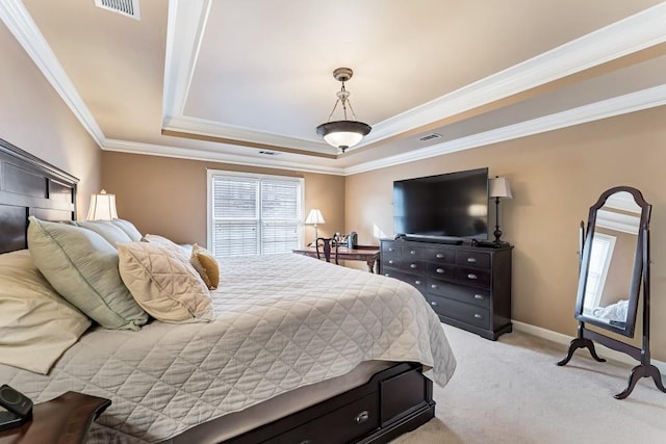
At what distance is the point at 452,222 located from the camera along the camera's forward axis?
3742 millimetres

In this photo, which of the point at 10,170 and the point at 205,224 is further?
the point at 205,224

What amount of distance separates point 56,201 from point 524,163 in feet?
14.8

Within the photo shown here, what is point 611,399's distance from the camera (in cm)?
211

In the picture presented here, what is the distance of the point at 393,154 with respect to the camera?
15.4ft

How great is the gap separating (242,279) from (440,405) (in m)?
1.69

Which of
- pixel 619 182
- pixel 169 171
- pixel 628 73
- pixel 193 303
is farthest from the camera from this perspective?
pixel 169 171

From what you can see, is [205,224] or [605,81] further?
[205,224]

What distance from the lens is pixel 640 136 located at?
2547 mm

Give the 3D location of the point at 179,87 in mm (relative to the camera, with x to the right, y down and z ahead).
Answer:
(-1461, -1277, 2783)

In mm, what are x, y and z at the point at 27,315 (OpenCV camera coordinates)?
(-1067, 327, 1021)

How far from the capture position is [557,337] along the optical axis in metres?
3.07

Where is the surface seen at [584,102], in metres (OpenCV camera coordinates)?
(2.30, -1.09, 2.67)

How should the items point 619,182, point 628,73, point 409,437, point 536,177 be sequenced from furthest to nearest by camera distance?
point 536,177, point 619,182, point 628,73, point 409,437

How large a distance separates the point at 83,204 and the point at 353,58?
3162 millimetres

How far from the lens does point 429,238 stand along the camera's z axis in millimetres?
4062

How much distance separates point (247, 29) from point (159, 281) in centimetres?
172

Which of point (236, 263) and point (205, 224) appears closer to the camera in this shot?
point (236, 263)

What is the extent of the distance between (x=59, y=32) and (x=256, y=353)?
218 centimetres

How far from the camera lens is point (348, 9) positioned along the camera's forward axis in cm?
180

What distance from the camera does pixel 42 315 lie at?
1.06m

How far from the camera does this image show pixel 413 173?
4633 millimetres

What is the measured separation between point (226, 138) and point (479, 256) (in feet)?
11.7
